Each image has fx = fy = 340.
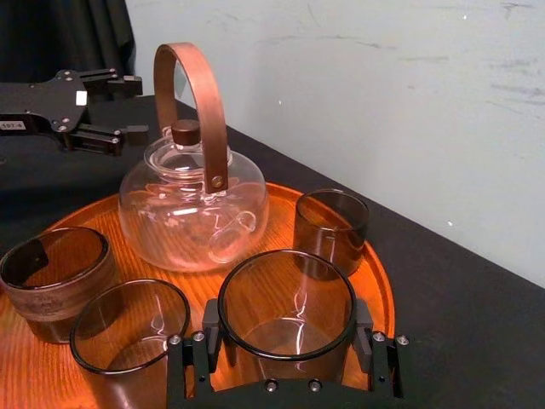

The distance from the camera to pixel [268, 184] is 425 millimeters.
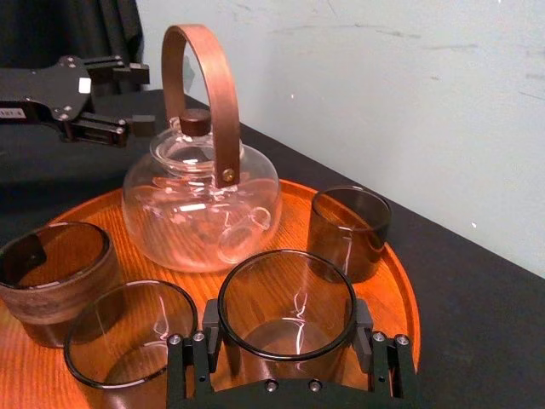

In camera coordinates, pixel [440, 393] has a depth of 213 millimeters.
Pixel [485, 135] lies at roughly 315 millimeters from the camera.
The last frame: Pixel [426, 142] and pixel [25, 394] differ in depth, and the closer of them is pixel [25, 394].
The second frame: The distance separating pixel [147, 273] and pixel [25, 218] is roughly 176 millimeters.
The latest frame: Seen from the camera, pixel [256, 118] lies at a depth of 596 millimeters.
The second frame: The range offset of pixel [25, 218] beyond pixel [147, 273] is 66 millimeters.
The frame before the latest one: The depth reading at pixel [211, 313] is 166 millimeters.
